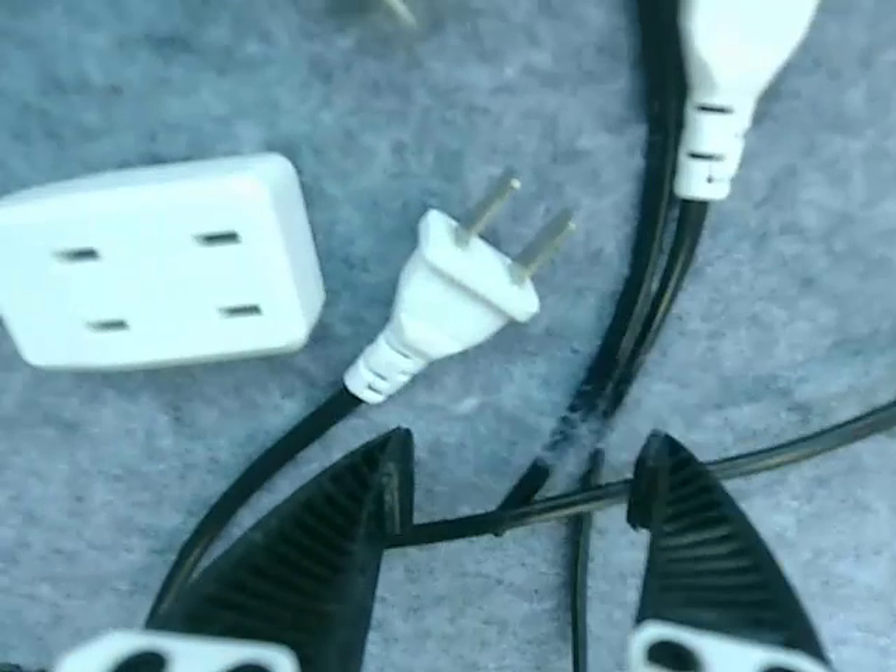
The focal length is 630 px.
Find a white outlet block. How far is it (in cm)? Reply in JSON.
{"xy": [154, 259], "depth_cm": 9.8}
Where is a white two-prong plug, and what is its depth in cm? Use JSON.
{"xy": [457, 286], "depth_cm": 11.0}
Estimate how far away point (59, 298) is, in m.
0.101
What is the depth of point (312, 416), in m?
0.131
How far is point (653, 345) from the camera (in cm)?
12.6
